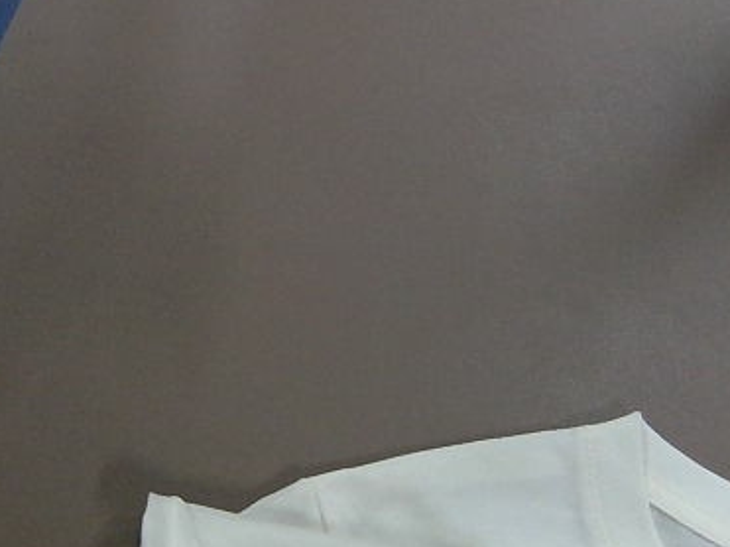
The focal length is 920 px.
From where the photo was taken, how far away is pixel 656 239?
1.278ft

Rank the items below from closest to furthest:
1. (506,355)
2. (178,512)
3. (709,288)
1. (178,512)
2. (506,355)
3. (709,288)

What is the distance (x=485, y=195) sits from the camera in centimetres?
37.7

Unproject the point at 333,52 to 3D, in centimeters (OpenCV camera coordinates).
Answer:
(-1.3, -9.4, 38.5)

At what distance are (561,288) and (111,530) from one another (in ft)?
0.636

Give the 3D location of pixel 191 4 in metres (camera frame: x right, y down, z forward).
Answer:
(-0.072, -0.112, 0.377)

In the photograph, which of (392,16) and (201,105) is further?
(392,16)

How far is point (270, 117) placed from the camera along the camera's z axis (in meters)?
0.367

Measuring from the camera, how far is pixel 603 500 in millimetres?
342

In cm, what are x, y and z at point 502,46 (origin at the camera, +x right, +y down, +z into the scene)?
(6.1, -10.1, 40.7)

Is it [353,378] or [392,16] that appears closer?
[353,378]

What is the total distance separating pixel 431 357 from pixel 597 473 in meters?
0.075

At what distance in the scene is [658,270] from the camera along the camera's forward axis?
38.4 cm

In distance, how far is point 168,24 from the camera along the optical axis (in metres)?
0.371

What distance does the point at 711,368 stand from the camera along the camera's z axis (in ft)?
1.226

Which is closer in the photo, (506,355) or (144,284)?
(144,284)

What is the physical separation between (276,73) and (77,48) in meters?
0.079

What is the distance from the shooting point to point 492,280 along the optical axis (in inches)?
14.36

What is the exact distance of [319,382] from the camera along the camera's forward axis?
0.334 metres

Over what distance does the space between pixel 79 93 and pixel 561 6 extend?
220 millimetres

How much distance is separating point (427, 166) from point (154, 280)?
12.1 centimetres

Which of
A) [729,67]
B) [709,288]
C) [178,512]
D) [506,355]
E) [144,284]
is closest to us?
[178,512]

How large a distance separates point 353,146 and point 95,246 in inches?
4.33
